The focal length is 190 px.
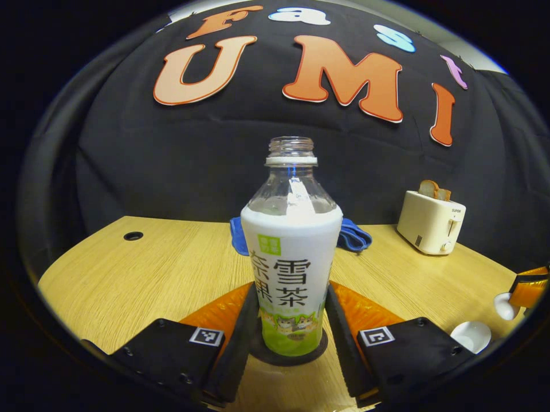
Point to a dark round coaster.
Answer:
[292, 360]

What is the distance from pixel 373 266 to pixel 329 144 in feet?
1.12

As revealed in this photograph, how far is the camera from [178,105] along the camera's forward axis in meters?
0.37

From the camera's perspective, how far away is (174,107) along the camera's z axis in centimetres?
37.1

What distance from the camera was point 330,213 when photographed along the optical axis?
85mm

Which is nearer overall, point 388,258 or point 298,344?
point 298,344

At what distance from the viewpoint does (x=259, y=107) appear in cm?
38.5

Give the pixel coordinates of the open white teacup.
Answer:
(471, 335)

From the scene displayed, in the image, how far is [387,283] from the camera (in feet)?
0.76

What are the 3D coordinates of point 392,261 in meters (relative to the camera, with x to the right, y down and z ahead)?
(0.246, 0.133, 0.314)

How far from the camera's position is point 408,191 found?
0.47 m

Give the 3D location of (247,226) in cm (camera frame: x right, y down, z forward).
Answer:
(-1.3, 1.1, 8.8)

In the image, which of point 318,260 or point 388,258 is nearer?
point 318,260

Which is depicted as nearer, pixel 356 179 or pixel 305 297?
pixel 305 297

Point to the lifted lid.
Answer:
[502, 306]

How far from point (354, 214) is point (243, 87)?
516 mm

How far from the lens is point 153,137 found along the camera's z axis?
392 mm

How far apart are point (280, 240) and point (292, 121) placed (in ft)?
1.35

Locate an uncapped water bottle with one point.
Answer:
(290, 257)

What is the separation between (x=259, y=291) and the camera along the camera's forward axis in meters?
0.10

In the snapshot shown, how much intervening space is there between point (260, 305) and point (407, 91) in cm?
71.6
